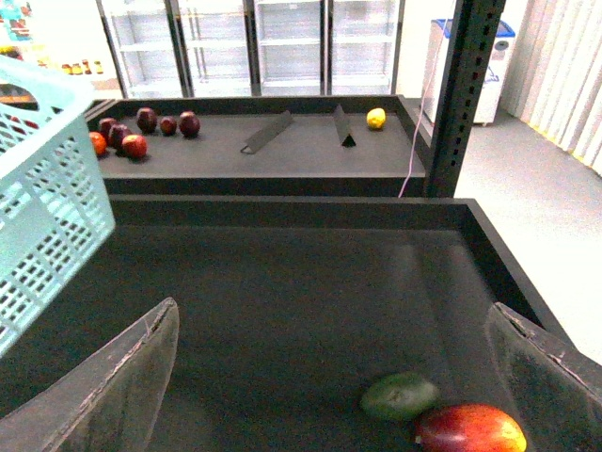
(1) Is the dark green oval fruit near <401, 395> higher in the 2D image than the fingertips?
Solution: No
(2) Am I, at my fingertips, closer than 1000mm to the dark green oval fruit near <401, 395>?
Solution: Yes
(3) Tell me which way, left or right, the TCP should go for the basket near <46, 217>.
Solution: Left
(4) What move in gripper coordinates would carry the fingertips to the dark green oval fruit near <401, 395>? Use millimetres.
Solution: 117mm right, then 342mm down, then 226mm forward
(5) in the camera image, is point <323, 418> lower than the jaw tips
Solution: Yes
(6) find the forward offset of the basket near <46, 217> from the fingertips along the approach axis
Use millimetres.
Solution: Around 225mm
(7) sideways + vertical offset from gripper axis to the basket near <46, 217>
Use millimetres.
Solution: 242mm left, then 90mm down
